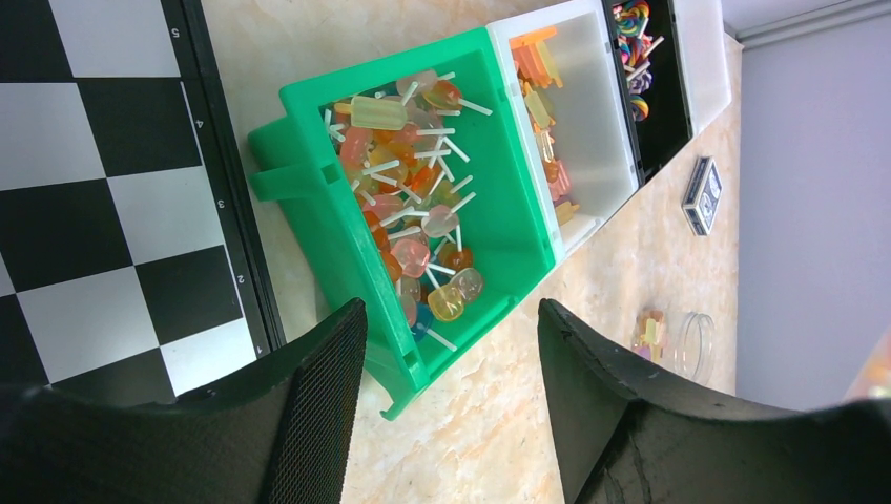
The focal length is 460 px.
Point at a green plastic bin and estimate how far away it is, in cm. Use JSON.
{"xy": [302, 181], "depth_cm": 18.5}
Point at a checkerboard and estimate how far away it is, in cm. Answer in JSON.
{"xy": [138, 303], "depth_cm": 18.3}
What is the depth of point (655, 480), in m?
0.07
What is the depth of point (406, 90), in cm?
22.6
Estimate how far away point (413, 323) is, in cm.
25.2
